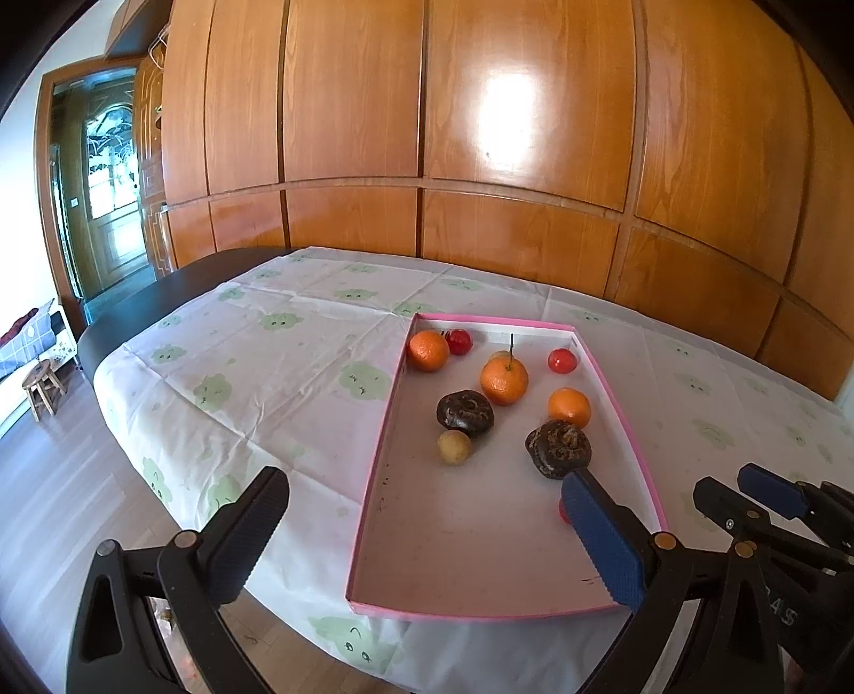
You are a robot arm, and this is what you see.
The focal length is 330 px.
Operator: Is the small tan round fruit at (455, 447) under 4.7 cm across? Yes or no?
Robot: Yes
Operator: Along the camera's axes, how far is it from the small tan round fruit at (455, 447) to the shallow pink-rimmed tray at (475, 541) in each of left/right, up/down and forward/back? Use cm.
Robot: 1.1 to the right / 5.2 down / 3.7 back
